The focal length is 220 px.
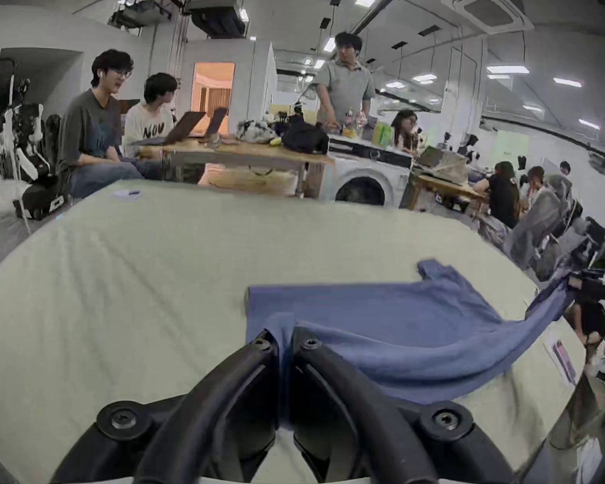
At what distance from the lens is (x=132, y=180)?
2.715ft

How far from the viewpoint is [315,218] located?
31.58 inches

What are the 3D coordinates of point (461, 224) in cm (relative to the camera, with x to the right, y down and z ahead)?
(97.3, -9.4, 114.7)

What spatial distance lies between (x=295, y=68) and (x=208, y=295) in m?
8.035

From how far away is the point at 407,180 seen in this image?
1337mm

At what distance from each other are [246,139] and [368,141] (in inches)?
29.43

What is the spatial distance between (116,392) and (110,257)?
1.082 feet

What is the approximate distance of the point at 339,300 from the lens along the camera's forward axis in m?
0.440

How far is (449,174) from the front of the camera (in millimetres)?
1358

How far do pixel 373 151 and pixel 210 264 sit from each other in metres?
1.152

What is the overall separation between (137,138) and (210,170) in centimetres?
66.5

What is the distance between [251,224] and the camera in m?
0.672

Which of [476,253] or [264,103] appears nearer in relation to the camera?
[476,253]

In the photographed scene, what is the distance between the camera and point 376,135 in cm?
120.2

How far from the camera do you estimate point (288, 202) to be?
0.901 meters

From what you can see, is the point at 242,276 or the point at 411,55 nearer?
the point at 242,276

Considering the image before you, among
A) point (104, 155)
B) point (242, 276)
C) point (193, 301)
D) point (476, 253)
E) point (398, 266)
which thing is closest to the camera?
point (193, 301)

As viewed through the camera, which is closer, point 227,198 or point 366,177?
point 227,198

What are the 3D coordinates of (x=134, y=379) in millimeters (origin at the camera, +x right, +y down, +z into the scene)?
(-225, 196, 209)

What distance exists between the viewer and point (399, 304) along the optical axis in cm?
45.1

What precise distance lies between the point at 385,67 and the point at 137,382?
939.8 centimetres

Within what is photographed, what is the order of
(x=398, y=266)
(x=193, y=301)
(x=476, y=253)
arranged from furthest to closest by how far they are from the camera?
(x=476, y=253), (x=398, y=266), (x=193, y=301)

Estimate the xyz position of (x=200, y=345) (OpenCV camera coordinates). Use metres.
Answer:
(-0.151, 0.161, 0.293)
